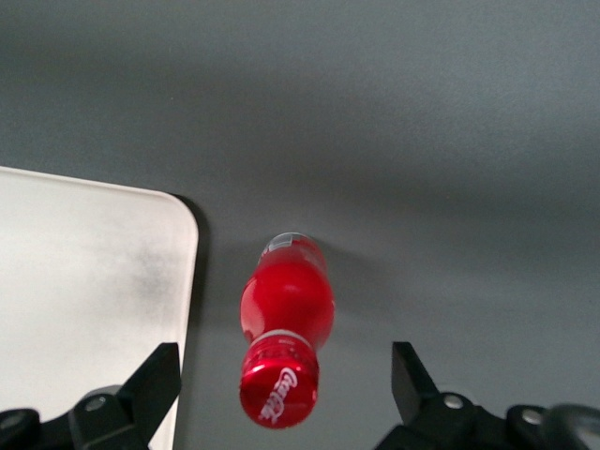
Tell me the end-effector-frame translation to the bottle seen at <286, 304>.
I'd say 0.0 inches to the right, 0.5 inches up and 0.8 inches forward.
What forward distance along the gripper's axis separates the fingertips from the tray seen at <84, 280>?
I'd say 5.4 inches.
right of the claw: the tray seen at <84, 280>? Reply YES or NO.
NO
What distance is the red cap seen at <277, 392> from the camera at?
5.0 inches, roughly.
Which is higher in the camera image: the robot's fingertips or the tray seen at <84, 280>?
In the camera image, the tray seen at <84, 280> appears higher than the robot's fingertips.
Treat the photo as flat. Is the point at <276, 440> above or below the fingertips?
In the photo, the point at <276, 440> is below the fingertips.
